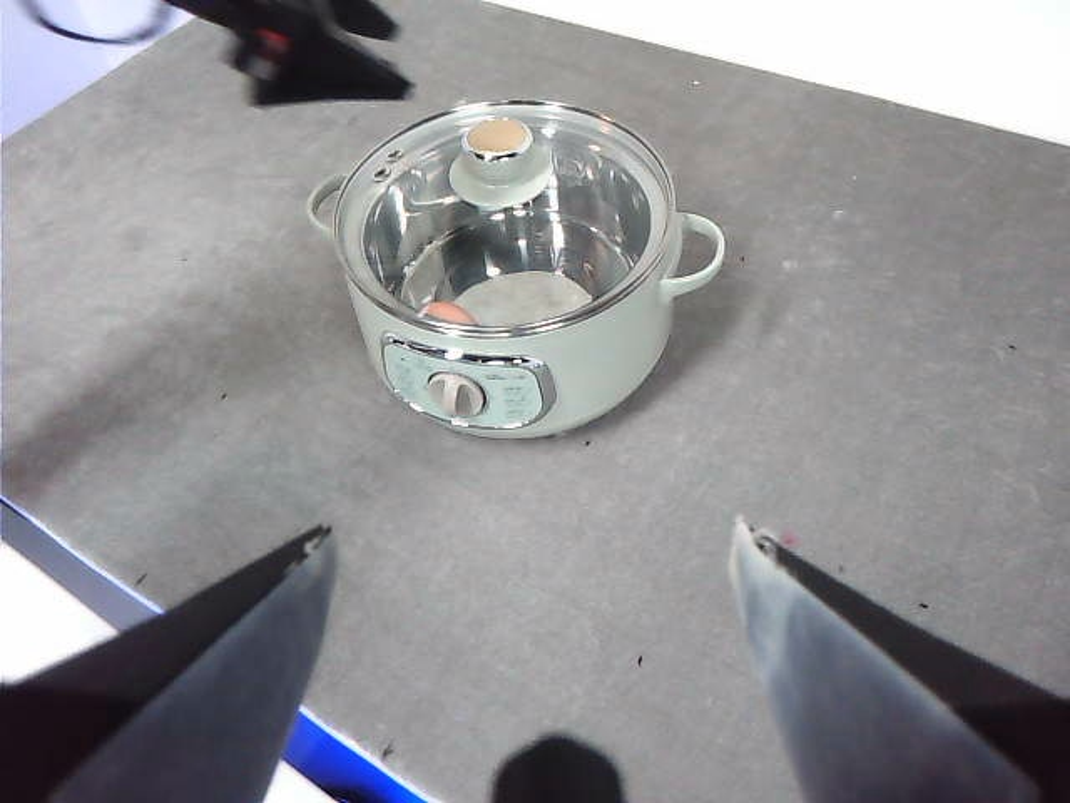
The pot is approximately 25 centimeters in width.
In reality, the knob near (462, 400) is 4 centimeters wide.
